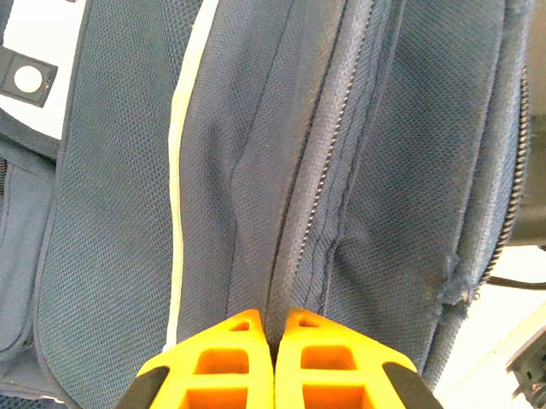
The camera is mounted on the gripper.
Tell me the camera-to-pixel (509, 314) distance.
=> 404 millimetres
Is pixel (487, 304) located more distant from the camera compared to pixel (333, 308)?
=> Yes
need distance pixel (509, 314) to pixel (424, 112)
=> 437 millimetres
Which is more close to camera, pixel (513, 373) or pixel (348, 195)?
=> Pixel (348, 195)
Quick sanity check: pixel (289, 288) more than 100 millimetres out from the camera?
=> No
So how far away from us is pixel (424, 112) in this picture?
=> 88 millimetres
